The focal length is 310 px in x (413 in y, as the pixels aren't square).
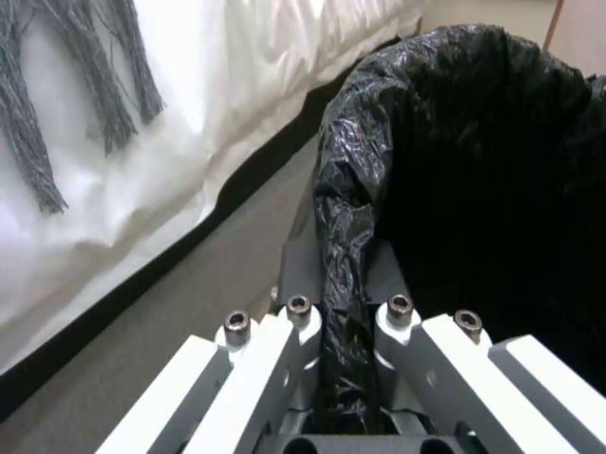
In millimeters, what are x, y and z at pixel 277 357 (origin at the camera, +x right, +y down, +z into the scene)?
(-7, 24, 76)

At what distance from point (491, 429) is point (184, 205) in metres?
0.331

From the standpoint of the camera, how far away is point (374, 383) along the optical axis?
92 millimetres

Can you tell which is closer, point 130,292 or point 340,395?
point 340,395

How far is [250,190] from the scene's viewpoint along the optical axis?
1.845 feet

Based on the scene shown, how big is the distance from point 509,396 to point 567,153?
0.172m

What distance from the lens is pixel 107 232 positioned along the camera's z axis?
266 mm

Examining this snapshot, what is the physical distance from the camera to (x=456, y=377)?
0.067 m

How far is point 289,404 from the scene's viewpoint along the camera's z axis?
0.085 m

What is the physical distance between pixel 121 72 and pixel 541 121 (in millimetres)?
295

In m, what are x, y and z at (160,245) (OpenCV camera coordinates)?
(-0.154, 0.013, 0.331)

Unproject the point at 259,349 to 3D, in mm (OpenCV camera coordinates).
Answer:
(-12, 23, 79)

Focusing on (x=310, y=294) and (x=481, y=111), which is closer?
(x=310, y=294)

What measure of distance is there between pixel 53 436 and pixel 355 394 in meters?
0.470

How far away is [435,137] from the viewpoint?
15.7 cm

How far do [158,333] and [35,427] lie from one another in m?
0.154

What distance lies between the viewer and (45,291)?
236mm

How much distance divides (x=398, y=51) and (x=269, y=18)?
0.338 metres

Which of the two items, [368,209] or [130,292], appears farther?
[130,292]

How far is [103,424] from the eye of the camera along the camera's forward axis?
0.443 m

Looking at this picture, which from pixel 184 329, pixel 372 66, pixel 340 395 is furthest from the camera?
pixel 184 329

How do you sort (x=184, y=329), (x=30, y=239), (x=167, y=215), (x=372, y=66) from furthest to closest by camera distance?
(x=184, y=329)
(x=167, y=215)
(x=30, y=239)
(x=372, y=66)

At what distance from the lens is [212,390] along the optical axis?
3.14 inches
